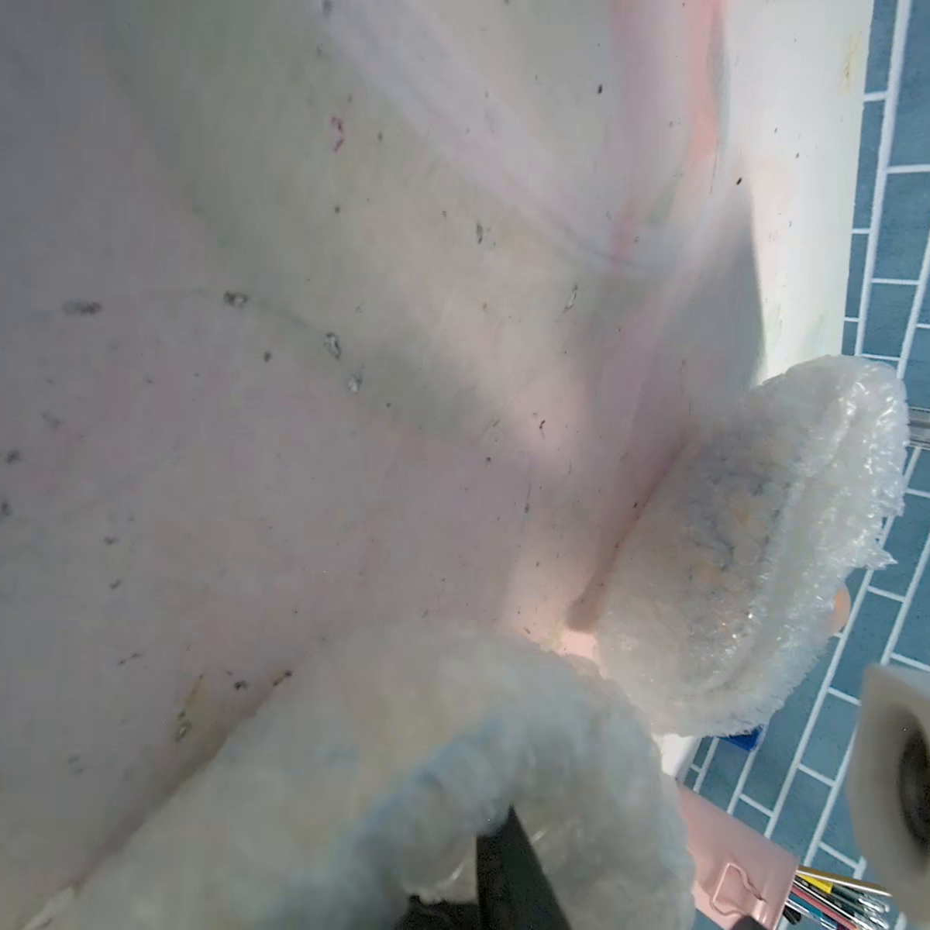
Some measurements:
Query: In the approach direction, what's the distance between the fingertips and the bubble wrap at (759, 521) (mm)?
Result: 114 mm
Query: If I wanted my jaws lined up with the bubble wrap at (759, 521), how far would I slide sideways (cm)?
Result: 12.6 cm right
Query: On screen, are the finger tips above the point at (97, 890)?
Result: yes
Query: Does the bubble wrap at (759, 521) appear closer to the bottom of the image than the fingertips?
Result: no
